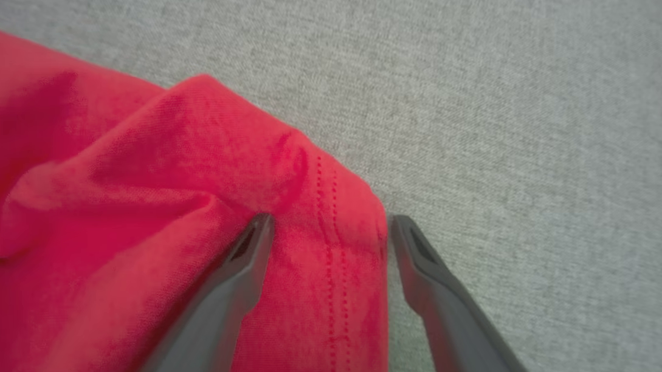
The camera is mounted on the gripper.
**Question:** What's the camera's distance to the point at (221,334)? Roughly is fine.
**Answer:** The camera is 7 centimeters from the point at (221,334).

**Question:** Depth reading at the stitched hem @ (332,247)? Roughly is fine.
**Answer:** Estimated at 10 centimeters.

**Question:** How far back from the lens is the point at (61,323)? Roughly is fine.
**Answer:** Close to 8 centimeters.

**Question:** Could you tell me how far apart the stitched hem @ (332,247) and the point at (117,22) really are? Roughly is fine.
**Answer:** 11 centimeters or so.

**Question:** What's the z-distance of the point at (277,120) from the camera? Roughly is fine.
**Answer:** It's roughly 10 centimeters from the lens.

**Question:** What is the depth value of the point at (117,22)? Roughly is fine.
**Answer:** It's about 10 centimeters away.

**Question:** is the point at (136,242) behind the point at (517,202) depth-wise
Write 1 for yes and 0 for no.
**Answer:** 0

